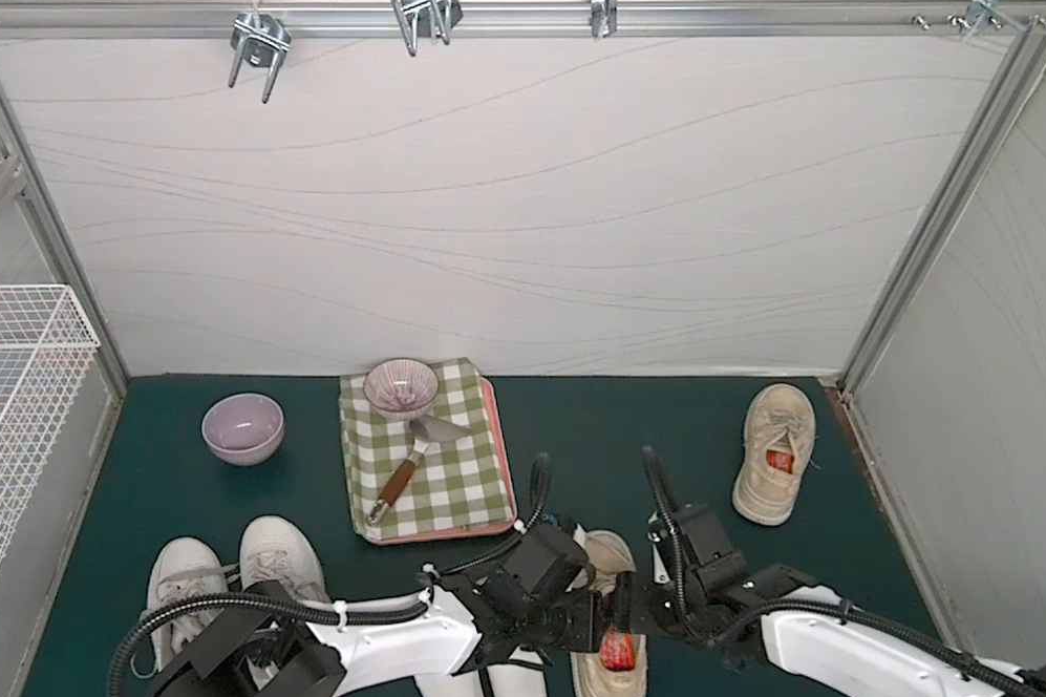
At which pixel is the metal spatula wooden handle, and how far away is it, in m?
(426, 428), 1.183 m
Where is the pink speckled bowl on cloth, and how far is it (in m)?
(396, 386), 1.192 m
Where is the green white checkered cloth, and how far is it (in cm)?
(457, 484), 109.6 cm
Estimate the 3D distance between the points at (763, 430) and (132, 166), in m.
0.920
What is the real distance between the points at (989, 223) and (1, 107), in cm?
120.1
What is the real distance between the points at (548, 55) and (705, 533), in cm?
57.0
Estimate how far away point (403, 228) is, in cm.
106.1
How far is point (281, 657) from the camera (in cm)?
53.7
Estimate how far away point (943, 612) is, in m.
1.037
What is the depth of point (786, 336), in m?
1.197
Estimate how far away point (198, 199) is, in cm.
101.6
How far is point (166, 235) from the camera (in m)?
1.042
